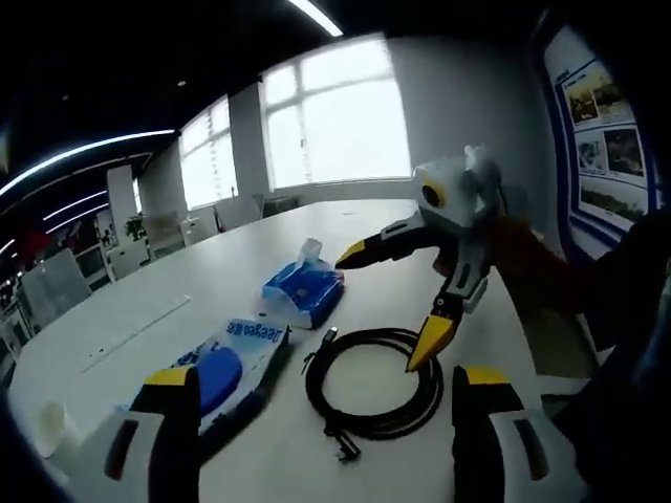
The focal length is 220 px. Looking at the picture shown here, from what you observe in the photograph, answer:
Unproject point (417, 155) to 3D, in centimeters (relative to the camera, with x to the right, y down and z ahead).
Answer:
(77.9, -100.6, 173.7)

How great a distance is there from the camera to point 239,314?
32.8cm

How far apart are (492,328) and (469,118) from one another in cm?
203.1

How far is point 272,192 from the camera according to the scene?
8.832 ft

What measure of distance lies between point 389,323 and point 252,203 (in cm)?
182.3

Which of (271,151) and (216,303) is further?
(271,151)

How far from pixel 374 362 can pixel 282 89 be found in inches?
120.74

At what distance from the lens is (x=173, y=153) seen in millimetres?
3405

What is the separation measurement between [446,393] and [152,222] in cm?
281.8

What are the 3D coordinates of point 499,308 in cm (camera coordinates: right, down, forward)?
(24.7, 6.3, 25.5)

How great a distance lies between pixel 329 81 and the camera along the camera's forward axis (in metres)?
1.817

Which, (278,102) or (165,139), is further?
(165,139)

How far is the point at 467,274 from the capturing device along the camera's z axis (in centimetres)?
16.2

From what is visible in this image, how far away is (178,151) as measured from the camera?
10.848 ft

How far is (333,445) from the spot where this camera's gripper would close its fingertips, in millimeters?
90

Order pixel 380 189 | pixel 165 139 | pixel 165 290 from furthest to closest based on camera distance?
pixel 165 139
pixel 380 189
pixel 165 290

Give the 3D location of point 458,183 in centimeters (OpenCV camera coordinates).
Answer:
(10.4, -6.7, 15.2)

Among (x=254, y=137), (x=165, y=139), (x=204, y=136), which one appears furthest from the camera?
(x=165, y=139)

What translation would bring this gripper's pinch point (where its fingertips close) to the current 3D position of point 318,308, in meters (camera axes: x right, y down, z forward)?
(-0.016, 0.005, 0.163)

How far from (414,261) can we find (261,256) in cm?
40.1

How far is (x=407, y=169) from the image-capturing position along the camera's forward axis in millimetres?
1891

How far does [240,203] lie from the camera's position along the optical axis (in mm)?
1706

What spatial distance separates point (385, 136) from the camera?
1848 mm

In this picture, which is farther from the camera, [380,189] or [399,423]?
[380,189]

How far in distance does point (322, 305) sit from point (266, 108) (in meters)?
3.046

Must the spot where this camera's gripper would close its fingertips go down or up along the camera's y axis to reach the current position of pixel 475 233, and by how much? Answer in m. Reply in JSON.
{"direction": "up", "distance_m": 0.080}

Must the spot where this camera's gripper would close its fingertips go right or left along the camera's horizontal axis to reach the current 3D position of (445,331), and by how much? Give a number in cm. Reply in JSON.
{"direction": "right", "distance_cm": 8.5}
